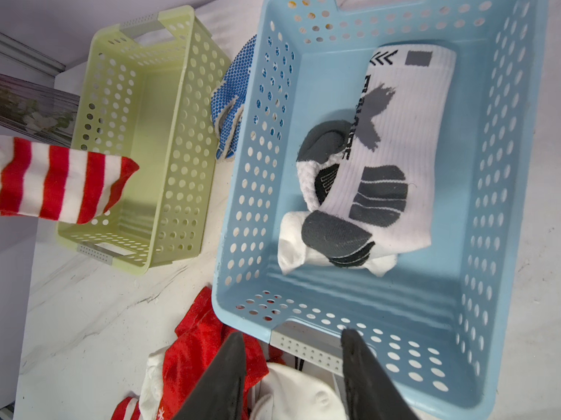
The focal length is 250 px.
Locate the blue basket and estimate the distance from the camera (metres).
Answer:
(247, 179), 0.246 metres

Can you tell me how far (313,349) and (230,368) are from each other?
12.8cm

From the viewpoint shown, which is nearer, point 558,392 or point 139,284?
point 558,392

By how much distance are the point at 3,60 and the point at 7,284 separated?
17.65 inches

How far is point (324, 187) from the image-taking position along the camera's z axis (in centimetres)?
25.9

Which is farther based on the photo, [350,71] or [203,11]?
[203,11]

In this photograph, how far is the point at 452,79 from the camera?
0.230m

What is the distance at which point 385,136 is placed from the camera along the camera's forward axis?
229 mm

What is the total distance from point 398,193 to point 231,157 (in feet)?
0.729

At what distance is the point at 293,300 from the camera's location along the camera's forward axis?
0.875ft

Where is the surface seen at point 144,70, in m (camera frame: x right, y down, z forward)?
(-0.234, -0.226, 0.436)

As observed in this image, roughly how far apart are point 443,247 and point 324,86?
203 millimetres

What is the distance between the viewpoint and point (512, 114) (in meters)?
0.156

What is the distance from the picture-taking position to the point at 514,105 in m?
0.156

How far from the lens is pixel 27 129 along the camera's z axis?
428mm

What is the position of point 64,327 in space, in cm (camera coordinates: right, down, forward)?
(-40.1, 20.4, 48.9)

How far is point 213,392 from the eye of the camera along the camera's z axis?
0.222 feet

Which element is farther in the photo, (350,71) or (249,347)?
(350,71)
